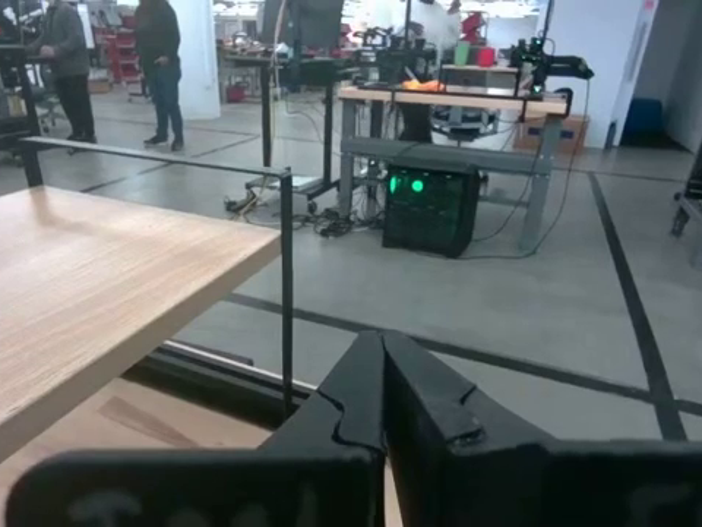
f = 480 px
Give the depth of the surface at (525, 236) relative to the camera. ~2.89m.
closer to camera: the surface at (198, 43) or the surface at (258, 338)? The surface at (258, 338).
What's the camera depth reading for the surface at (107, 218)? ~0.27m.
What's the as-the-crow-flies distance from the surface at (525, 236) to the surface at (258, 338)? ~1.77m.
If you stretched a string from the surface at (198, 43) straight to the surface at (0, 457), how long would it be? ~5.37m.
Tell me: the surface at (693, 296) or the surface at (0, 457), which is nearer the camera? The surface at (0, 457).
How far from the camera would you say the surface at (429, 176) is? ~2.74m.
